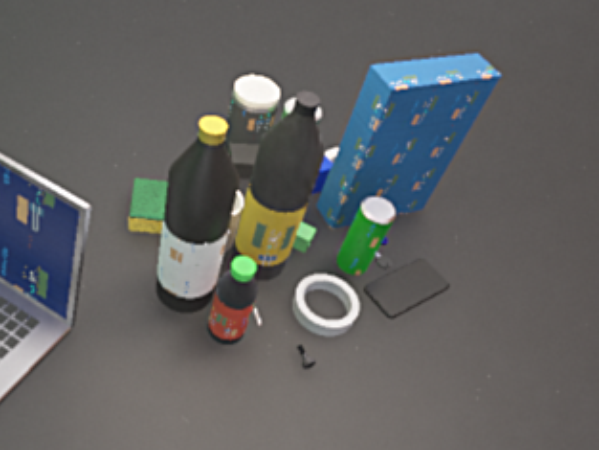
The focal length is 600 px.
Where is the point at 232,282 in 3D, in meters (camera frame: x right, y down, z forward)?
(-0.087, 0.074, 0.758)

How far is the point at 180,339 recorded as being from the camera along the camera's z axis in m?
0.824

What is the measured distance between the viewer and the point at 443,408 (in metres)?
0.861

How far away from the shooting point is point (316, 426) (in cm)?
79.1

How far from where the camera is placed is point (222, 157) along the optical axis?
68.8cm

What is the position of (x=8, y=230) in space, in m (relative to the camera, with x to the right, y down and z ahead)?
(-0.380, 0.006, 0.738)

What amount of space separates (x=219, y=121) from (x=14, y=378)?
0.413 meters

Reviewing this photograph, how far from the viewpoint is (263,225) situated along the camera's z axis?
33.29 inches

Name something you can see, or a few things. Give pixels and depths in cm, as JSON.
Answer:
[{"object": "can", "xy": [366, 236], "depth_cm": 92.0}, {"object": "bottle", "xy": [280, 188], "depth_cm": 79.3}, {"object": "sponge", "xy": [148, 205], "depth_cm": 93.3}]

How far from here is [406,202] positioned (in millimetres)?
1096

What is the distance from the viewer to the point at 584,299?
3.558ft

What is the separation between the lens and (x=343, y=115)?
1.289 metres
